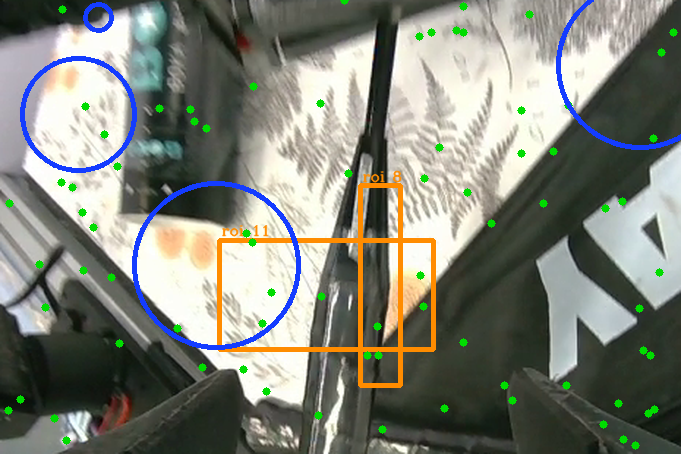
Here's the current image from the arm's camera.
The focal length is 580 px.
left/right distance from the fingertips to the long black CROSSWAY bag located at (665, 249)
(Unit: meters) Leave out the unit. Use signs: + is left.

-0.12

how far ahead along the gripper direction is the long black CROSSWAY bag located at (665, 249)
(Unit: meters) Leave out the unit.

0.08

